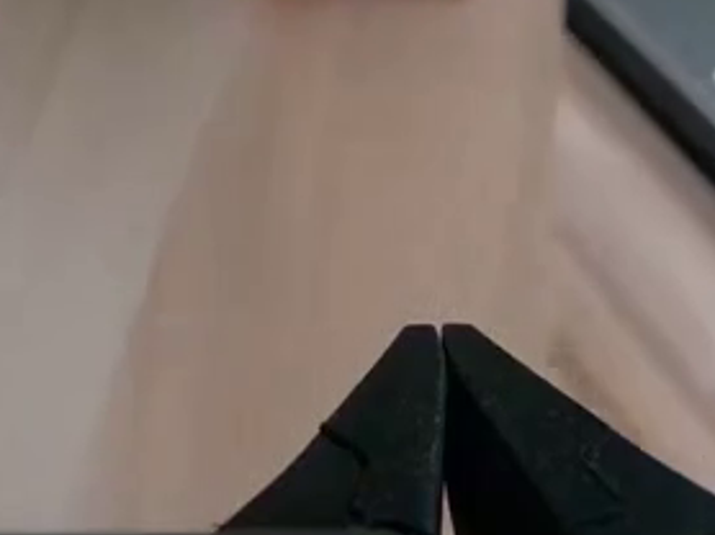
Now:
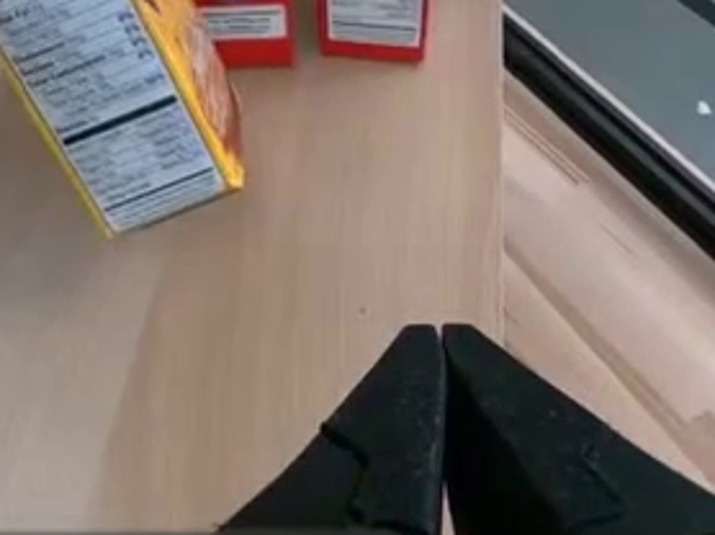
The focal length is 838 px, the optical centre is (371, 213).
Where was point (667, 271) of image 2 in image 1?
[697, 237]
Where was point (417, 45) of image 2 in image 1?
out of view
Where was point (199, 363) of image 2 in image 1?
[217, 294]
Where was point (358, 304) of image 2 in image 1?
[394, 244]
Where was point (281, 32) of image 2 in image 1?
out of view
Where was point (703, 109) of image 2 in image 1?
out of view
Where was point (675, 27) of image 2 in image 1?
out of view
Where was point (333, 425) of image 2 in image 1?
on the gripper
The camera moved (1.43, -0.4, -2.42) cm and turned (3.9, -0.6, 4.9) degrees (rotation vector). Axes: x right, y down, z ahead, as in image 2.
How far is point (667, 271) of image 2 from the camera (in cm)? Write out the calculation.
Match in image 1: (697, 237)
Lens distortion: small
Without the rotation = (697, 237) rotated by (-3.9, 0.6, -4.9) degrees = (711, 266)
Parallax in x = 711 - 667 = 44 px
Pixels from centre = 711 - 371 = 340 px
Depth = (focal length · move right - pixels from centre · move ahead) / parallax = (838 · 1.43 - 340 · (-2.42)) / 44 = (1198.34 - (-822.8)) / 44 = 2021.14 / 44 = 45.9 cm
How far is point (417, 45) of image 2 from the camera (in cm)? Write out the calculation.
Match in image 1: out of view, so can't triangulate
Depth by eye ≈ 32.5 cm
